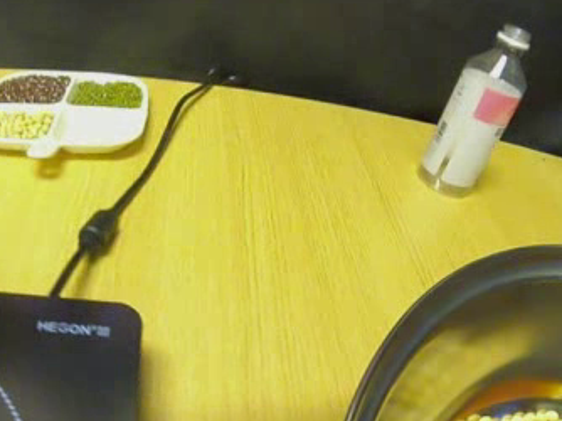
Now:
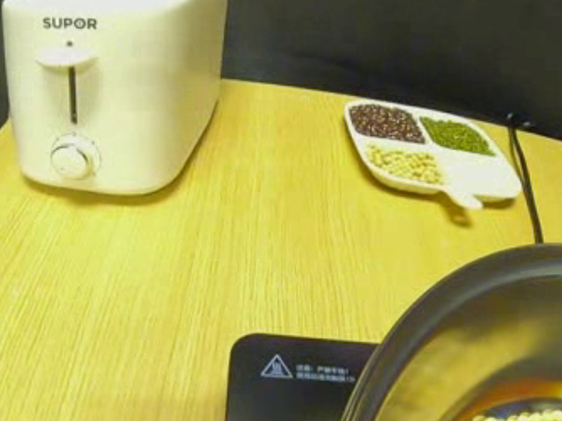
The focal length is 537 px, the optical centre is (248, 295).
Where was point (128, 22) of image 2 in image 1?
out of view
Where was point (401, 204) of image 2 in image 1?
out of view
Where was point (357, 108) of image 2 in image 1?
[11, 80]
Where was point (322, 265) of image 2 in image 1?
out of view
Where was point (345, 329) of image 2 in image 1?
out of view
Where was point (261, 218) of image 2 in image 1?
out of view
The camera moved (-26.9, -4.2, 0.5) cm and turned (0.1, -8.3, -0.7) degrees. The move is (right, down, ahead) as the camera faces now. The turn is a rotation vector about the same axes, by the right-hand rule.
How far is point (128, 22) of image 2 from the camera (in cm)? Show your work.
In image 1: out of view, so can't triangulate
Depth by eye ≈ 26.4 cm
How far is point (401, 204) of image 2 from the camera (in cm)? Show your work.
In image 1: out of view, so can't triangulate
Depth by eye ≈ 41.0 cm
